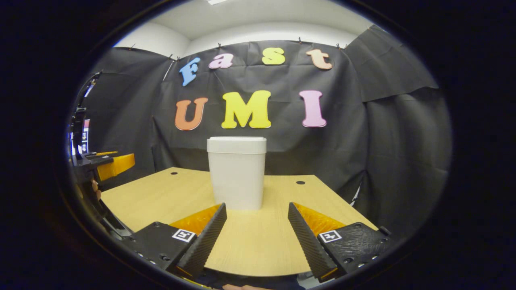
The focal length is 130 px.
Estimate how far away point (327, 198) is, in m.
0.51
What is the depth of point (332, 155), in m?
0.80
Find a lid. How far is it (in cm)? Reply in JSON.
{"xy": [237, 145], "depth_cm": 39.9}
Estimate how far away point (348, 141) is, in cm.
75.4
